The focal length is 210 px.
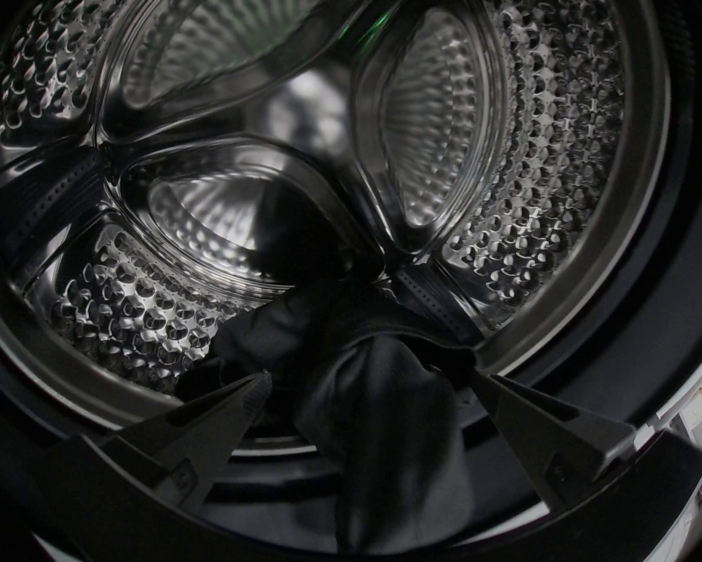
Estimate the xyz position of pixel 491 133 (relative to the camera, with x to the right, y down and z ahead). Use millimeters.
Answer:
(195, -206, 220)

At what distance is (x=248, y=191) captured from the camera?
0.700ft

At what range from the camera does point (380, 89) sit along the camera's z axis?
6.20 inches

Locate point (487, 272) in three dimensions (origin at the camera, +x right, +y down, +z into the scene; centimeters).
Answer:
(17.8, -1.0, 24.7)

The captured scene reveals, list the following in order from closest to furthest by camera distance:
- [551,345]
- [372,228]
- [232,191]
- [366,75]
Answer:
[551,345] → [366,75] → [232,191] → [372,228]

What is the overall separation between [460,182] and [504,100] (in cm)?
13.5

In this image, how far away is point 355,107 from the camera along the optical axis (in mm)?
166

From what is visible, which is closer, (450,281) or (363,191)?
(363,191)

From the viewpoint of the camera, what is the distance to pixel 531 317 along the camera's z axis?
0.383ft

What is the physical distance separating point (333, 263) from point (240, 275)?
0.14 metres

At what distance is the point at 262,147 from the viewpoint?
0.18 m

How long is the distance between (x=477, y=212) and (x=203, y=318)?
402 millimetres

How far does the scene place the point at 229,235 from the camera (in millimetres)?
251

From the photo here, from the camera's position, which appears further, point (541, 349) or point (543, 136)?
point (543, 136)

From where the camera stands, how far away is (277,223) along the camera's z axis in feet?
0.82

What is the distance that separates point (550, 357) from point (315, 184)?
252 mm

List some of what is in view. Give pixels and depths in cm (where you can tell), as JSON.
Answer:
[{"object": "black crumpled garment", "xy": [385, 429]}, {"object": "dark rubber door seal", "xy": [670, 299]}, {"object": "perforated steel drum", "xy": [499, 199], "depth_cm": 23.8}]

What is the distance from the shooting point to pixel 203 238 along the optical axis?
24.5cm
